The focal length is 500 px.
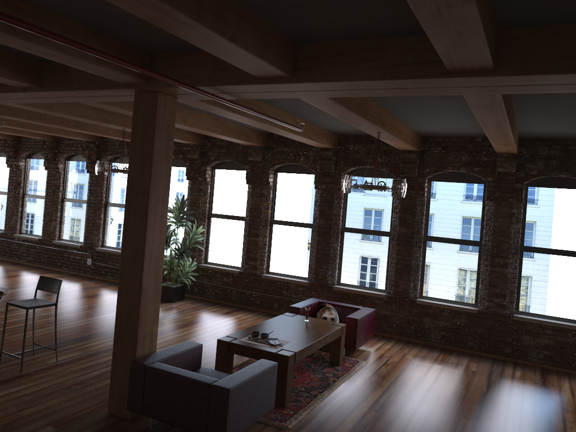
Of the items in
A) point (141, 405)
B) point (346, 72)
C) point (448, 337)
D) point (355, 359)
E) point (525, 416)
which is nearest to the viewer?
point (346, 72)

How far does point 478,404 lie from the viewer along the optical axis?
5.71 m

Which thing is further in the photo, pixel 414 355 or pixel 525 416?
pixel 414 355

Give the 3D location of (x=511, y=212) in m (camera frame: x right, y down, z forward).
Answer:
(3.43, 0.30, 7.64)

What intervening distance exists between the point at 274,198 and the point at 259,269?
1385 mm

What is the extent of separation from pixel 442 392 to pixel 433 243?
2.84m

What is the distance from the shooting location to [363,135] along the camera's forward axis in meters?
8.71

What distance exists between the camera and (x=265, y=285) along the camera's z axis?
9.49 metres

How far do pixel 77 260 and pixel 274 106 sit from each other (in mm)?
7528

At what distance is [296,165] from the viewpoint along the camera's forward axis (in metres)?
9.48

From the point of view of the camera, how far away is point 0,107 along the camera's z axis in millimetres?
7854

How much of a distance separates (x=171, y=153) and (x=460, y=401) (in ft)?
14.1

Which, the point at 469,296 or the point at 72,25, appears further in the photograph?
the point at 469,296

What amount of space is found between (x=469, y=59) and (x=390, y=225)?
19.0 ft

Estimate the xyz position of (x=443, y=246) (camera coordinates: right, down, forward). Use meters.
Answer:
(2.57, 0.88, 8.24)

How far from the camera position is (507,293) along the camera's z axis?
25.0 ft

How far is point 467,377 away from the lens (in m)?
6.62

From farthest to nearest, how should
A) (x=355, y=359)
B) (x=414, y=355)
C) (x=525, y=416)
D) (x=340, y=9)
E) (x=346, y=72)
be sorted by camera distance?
(x=414, y=355) → (x=355, y=359) → (x=525, y=416) → (x=346, y=72) → (x=340, y=9)

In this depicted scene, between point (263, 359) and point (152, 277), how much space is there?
4.39 ft

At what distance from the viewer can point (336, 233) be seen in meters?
8.95

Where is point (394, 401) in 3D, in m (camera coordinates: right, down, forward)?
(1.19, 2.34, 5.59)

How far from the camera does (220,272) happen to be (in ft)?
32.6
